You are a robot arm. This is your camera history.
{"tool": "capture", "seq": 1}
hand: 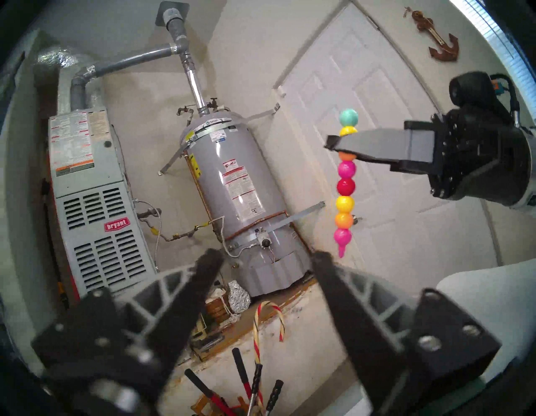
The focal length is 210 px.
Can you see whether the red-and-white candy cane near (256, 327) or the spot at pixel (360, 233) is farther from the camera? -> The spot at pixel (360, 233).
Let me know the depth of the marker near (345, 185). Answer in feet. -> 0.6 feet.
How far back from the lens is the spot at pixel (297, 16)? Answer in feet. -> 4.0 feet.
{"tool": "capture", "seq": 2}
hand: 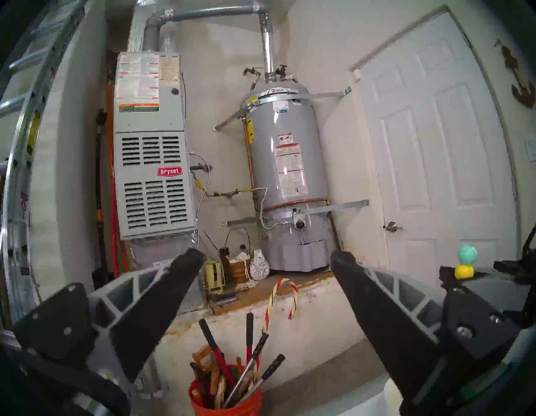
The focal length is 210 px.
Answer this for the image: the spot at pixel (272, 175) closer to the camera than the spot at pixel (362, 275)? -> No.
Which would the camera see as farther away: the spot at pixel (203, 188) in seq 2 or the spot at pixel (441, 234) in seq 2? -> The spot at pixel (203, 188) in seq 2.
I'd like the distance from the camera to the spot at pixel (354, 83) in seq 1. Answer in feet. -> 3.7 feet.
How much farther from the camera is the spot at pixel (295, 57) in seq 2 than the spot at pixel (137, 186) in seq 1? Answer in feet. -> 0.9 feet.
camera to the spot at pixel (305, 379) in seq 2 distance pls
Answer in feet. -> 3.8 feet.
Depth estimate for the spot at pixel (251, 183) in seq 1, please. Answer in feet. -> 5.0 feet.
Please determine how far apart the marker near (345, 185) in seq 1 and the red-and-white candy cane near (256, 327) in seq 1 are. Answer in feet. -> 3.0 feet.
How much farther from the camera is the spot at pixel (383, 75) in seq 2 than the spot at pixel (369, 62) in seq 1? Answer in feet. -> 0.6 feet.
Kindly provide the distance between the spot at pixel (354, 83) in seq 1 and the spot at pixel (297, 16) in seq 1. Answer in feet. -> 2.2 feet.
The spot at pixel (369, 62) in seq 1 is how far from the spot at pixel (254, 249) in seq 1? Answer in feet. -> 4.4 feet.
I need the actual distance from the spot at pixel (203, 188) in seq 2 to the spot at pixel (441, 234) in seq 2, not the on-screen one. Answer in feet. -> 5.5 feet.
